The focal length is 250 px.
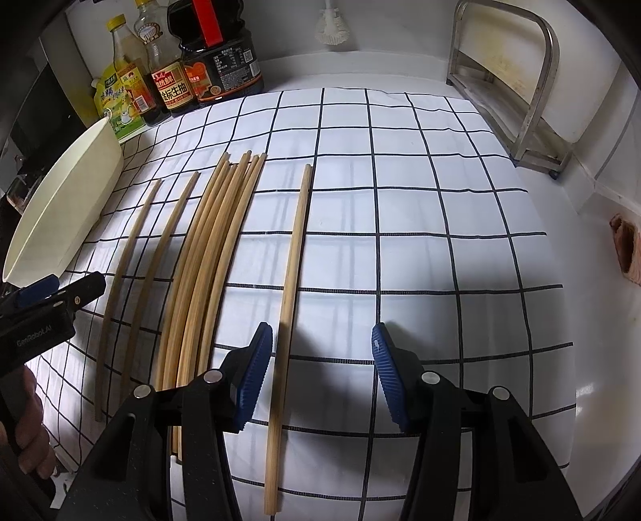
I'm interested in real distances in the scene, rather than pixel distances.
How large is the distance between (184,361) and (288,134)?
0.673ft

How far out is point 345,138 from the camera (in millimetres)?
192

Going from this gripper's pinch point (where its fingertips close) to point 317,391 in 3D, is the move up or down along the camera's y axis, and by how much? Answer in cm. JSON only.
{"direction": "down", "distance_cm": 2.4}

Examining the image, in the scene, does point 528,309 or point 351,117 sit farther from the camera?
point 351,117

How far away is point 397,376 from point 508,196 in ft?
0.519

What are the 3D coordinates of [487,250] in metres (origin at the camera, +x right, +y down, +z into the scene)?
(0.106, -0.015, 0.131)

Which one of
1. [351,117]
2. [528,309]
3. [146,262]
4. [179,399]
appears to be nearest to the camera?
[179,399]

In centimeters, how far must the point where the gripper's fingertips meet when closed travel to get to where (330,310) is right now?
1.7

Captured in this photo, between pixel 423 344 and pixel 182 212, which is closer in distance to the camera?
pixel 423 344

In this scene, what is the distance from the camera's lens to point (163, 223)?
18.0 centimetres

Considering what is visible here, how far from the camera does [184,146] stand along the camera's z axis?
0.231m

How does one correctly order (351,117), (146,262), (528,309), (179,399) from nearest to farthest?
(179,399) < (528,309) < (146,262) < (351,117)

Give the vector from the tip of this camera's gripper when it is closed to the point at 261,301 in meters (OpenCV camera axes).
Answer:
(-0.037, -0.020, 0.012)

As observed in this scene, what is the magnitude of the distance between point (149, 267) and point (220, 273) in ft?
0.239

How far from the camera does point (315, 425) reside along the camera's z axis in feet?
0.354

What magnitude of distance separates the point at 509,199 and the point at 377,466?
7.62 inches

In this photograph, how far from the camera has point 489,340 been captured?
0.362 feet

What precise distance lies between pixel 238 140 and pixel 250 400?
0.234m

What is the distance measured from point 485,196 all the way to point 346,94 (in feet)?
0.582

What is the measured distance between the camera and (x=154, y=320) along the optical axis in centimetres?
14.2

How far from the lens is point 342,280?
0.141m

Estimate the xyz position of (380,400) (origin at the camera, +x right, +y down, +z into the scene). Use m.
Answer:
(0.029, 0.064, 0.110)

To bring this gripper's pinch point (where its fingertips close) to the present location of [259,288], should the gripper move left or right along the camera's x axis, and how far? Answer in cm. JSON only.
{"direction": "left", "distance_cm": 3.9}

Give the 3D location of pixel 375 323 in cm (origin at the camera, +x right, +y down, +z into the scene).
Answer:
(2.8, 2.7, 12.8)

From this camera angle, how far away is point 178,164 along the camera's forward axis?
21.6cm

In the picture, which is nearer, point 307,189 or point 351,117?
point 307,189

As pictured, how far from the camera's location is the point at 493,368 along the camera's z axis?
0.103m
